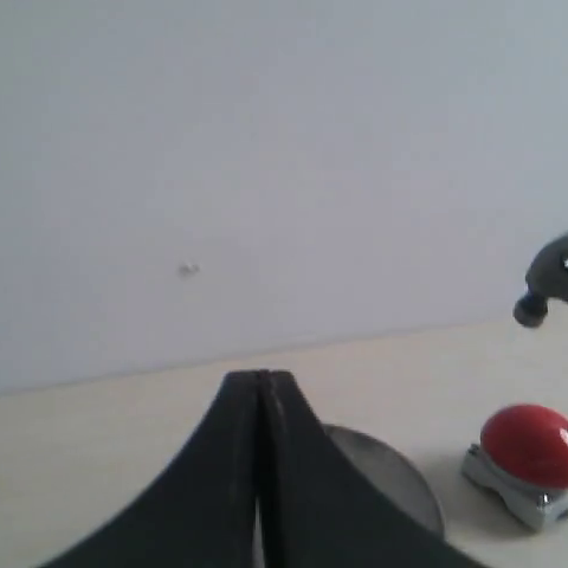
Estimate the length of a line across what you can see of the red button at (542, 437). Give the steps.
Real size ~ 6.6 cm
Edge pixels: (522, 479), (556, 412)
Size in pixels = sqrt((556 - 522)**2 + (479 - 412)**2) = 75 px
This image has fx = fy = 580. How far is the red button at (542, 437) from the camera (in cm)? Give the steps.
Depth = focal length * real size / size in pixels = 580 * 6.6 / 75 = 51.0 cm
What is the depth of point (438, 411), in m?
0.638
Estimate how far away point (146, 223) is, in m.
0.627
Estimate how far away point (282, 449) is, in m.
0.086
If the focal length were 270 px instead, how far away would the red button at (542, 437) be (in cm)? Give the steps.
Depth = focal length * real size / size in pixels = 270 * 6.6 / 75 = 23.8 cm
